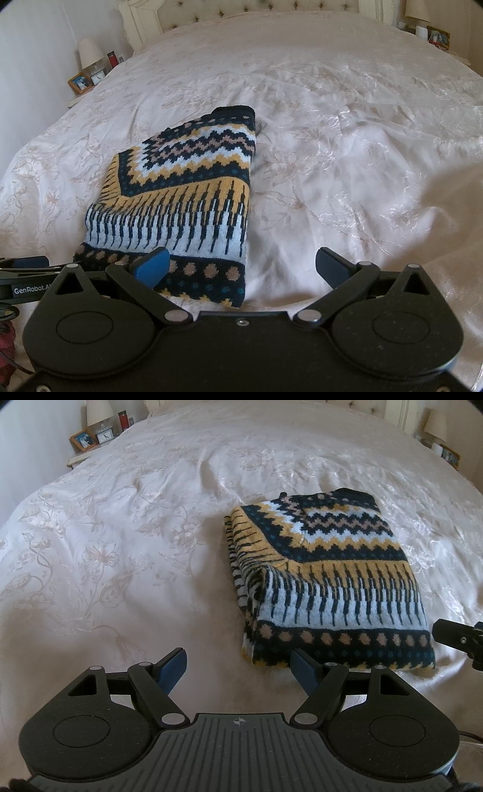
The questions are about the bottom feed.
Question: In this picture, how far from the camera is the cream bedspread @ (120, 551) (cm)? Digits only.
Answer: 24

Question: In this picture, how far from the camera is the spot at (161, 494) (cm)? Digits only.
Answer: 34

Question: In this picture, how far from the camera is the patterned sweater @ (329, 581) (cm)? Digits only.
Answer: 19

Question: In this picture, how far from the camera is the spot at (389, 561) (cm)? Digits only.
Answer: 20

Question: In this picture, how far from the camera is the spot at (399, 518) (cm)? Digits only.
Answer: 29

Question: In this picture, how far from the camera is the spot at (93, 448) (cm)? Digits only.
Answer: 88

